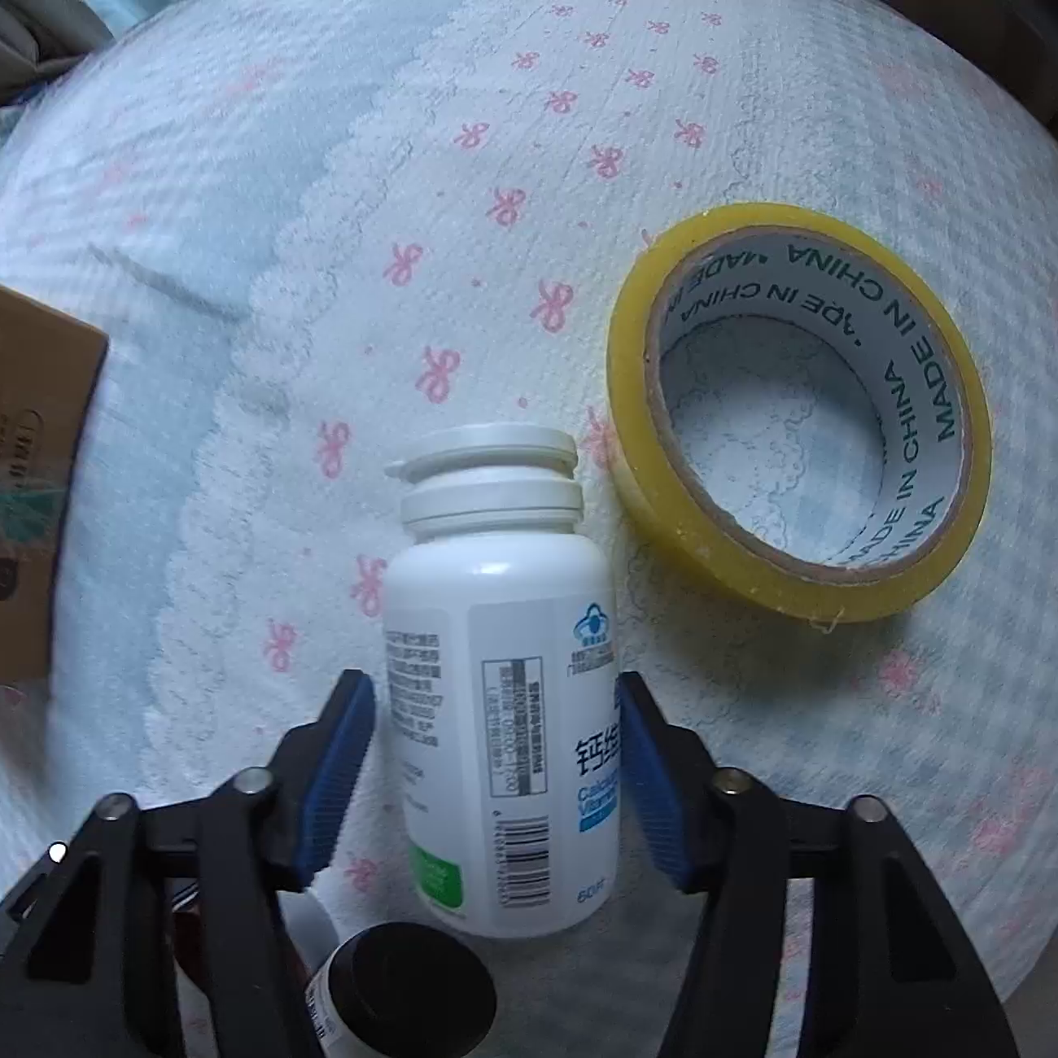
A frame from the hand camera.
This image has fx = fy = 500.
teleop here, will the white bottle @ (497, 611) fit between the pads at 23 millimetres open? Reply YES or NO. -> NO
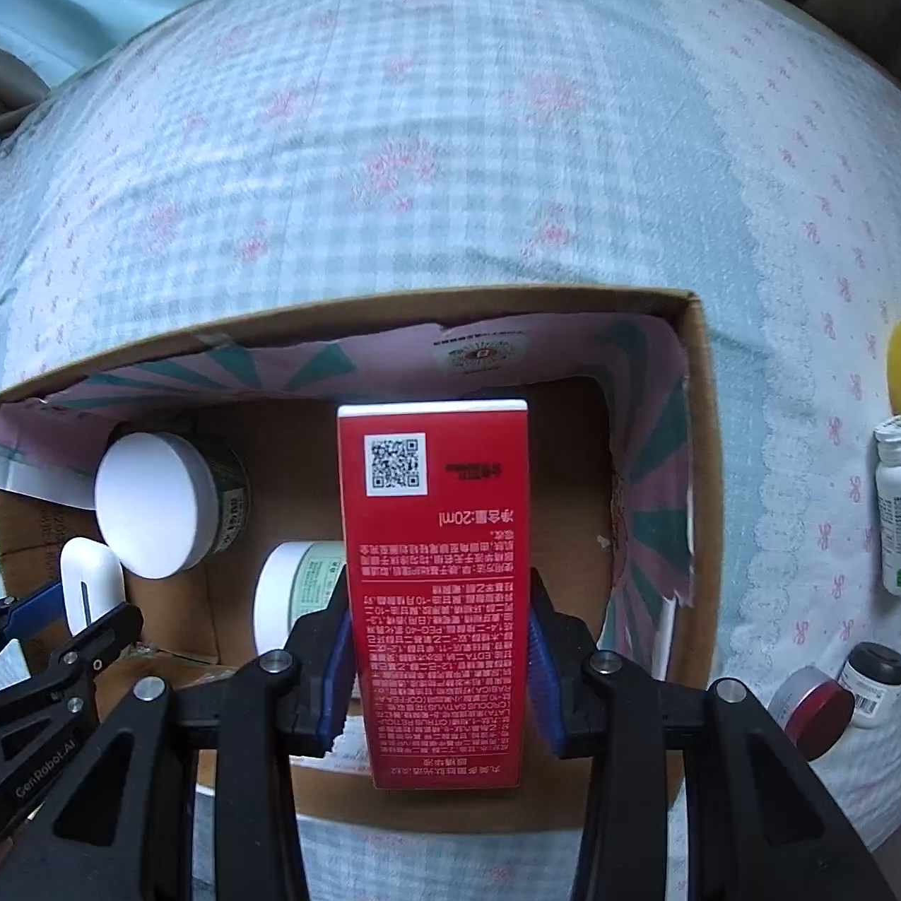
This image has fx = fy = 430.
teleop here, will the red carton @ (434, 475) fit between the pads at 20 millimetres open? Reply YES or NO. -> NO
